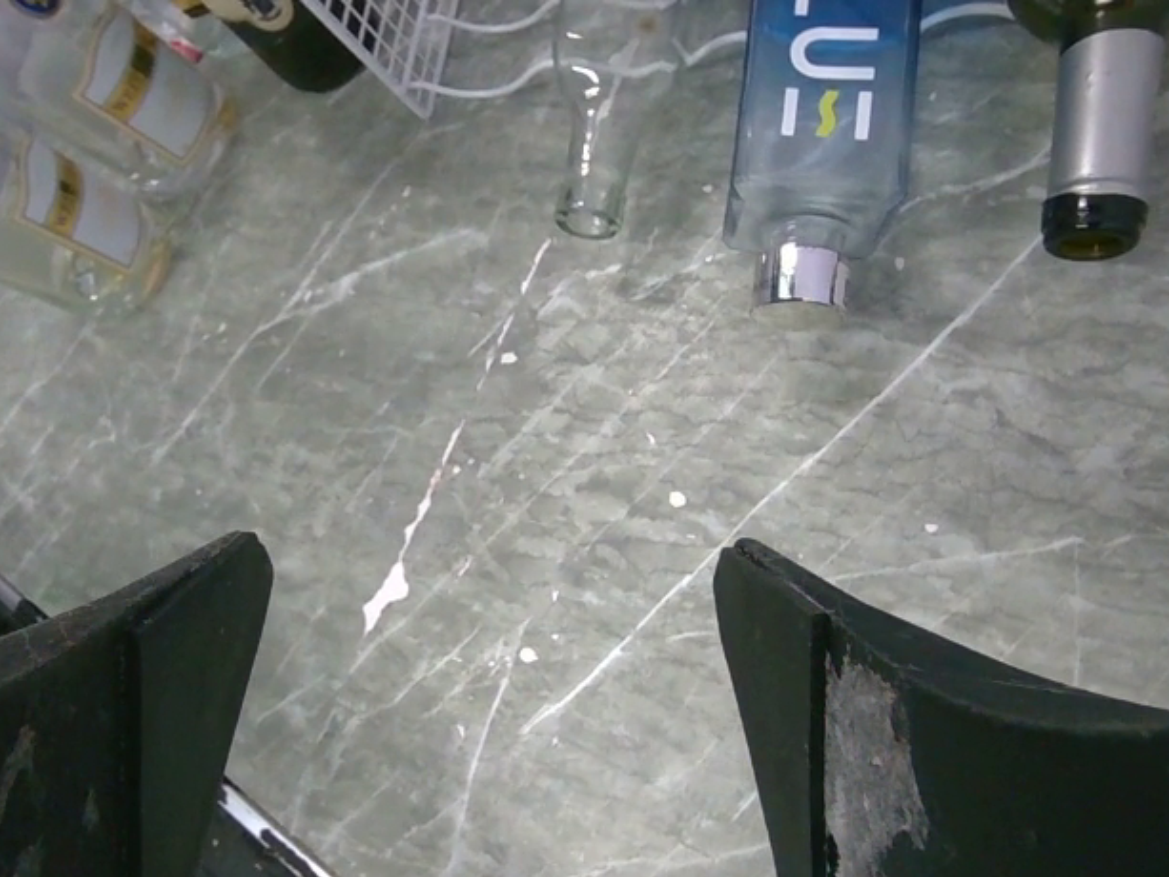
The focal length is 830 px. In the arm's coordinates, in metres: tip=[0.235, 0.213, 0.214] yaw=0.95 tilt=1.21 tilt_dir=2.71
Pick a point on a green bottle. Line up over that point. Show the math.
Green bottle: pixel (1093, 180)
Where the gripper would land: (740, 637)
Offset right in the picture ≈ 0.133 m
Offset up in the picture ≈ 0.135 m
Picture right, in the arm's axes = (cos(yaw), sin(yaw)) = (cos(0.95), sin(0.95)) = (0.582, 0.813)
Picture up, in the arm's axes = (-sin(yaw), cos(yaw)) = (-0.813, 0.582)
Move = offset right * picture right + offset up * picture up = 0.133 * (0.582, 0.813) + 0.135 * (-0.813, 0.582) = (-0.032, 0.187) m
Goal = tip + move = (0.235, 0.213) + (-0.032, 0.187) = (0.203, 0.400) m
Distance to move = sqrt((-0.032)^2 + 0.187^2) = 0.190 m
Lined up to begin with (within 0.02 m)? 0.190 >= 0.02, so no
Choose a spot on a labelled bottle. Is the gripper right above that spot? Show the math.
Labelled bottle: pixel (830, 58)
Where the gripper would land: (740, 637)
Offset right in the picture ≈ 0.062 m
Offset up in the picture ≈ 0.193 m
Picture right, in the arm's axes = (cos(yaw), sin(yaw)) = (cos(0.95), sin(0.95)) = (0.582, 0.813)
Picture up, in the arm's axes = (-sin(yaw), cos(yaw)) = (-0.813, 0.582)
Move = offset right * picture right + offset up * picture up = 0.062 * (0.582, 0.813) + 0.193 * (-0.813, 0.582) = (-0.121, 0.163) m
Goal = tip + move = (0.235, 0.213) + (-0.121, 0.163) = (0.114, 0.376) m
Distance to move = sqrt((-0.121)^2 + 0.163^2) = 0.203 m
Lined up (within 0.02 m)? 0.203 >= 0.02, so no
